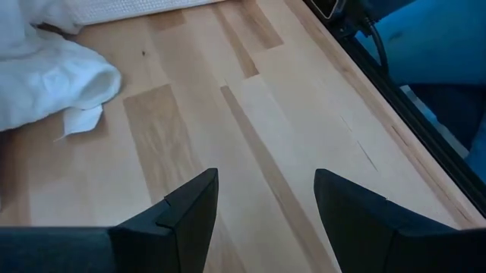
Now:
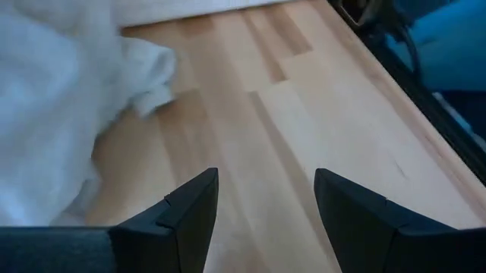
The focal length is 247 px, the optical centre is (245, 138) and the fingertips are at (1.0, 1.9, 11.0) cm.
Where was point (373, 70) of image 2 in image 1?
[344, 63]
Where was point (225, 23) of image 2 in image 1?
[196, 16]
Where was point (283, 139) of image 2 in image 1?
[256, 134]
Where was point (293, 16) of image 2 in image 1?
[264, 9]
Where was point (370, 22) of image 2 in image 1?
[340, 16]
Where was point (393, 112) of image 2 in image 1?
[363, 105]
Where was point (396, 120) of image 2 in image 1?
[366, 112]
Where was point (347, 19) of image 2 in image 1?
[317, 13]
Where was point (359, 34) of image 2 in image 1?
[329, 28]
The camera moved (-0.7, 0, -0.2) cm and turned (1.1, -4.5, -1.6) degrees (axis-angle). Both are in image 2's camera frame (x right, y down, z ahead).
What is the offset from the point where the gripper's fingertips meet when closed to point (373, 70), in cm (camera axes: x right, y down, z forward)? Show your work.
Match in image 1: (344, 63)
Lens distortion: small
Without the rotation = (344, 63) rotated by (-1.1, 4.5, 1.6) degrees = (369, 69)
Parallax in x = 369 - 373 = -4 px, too small to triangulate
Estimated depth ≈ 25.2 cm
Right of the camera ≈ 13.3 cm
Down from the camera ≈ -7.1 cm
Offset = (right, down, depth) - fingertips = (13.3, -7.1, 25.2) - (1.0, 1.9, 11.0) = (12.3, -9.0, 14.2) cm
Between the fingers? no
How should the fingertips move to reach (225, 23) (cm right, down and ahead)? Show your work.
Match in image 1: (196, 16)
Lens distortion: small
Without the rotation = (196, 16) rotated by (-1.1, 4.5, 1.6) degrees = (220, 22)
Parallax in x = 220 - 225 = -5 px, too small to triangulate
Estimated depth ≈ 29.0 cm
Right of the camera ≈ -2.4 cm
Down from the camera ≈ -13.7 cm
Offset = (right, down, depth) - fingertips = (-2.4, -13.7, 29.0) - (1.0, 1.9, 11.0) = (-3.4, -15.6, 18.0) cm
Between the fingers? no
